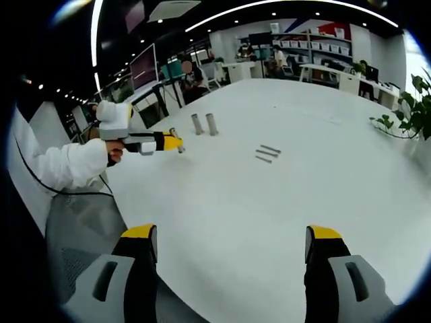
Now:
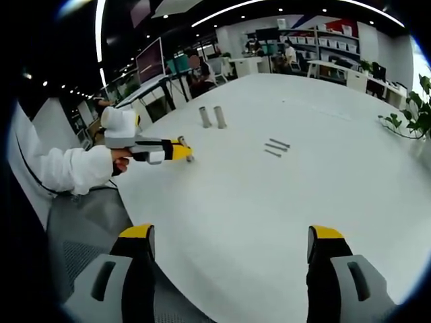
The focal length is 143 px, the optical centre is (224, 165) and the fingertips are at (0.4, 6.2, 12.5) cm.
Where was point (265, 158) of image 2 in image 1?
[257, 164]
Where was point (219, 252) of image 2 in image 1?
[214, 255]
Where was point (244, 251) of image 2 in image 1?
[238, 254]
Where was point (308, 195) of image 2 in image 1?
[300, 198]
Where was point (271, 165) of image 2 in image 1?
[262, 170]
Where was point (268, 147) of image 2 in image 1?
[259, 153]
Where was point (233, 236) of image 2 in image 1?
[227, 239]
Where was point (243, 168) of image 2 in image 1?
[235, 174]
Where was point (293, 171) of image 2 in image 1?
[284, 176]
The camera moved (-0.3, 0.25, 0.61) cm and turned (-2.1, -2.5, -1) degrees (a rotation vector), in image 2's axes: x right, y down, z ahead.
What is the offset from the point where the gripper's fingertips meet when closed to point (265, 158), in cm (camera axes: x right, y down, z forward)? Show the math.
Match in image 1: (257, 164)
Lens distortion: small
Corrected for the turn = (257, 164) rotated by (2.1, 2.5, 1) degrees = (264, 159)
Disparity in x = 264 − 265 = -1 px, too small to triangulate
Depth by eye ≈ 27.8 cm
Right of the camera ≈ 8.2 cm
Down from the camera ≈ -1.4 cm
Offset = (right, down, depth) − fingertips = (8.2, -1.4, 27.8) − (0.4, 6.2, 12.5) = (7.8, -7.6, 15.3) cm
Is that point where the fingertips would close? no
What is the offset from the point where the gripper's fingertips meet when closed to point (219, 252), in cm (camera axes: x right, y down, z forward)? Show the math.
Match in image 1: (214, 255)
Lens distortion: too large to triangulate
Depth by eye ≈ 16.8 cm
Right of the camera ≈ -0.8 cm
Down from the camera ≈ 11.9 cm
Offset = (right, down, depth) − fingertips = (-0.8, 11.9, 16.8) − (0.4, 6.2, 12.5) = (-1.2, 5.7, 4.3) cm
Is that point where the fingertips would close? no
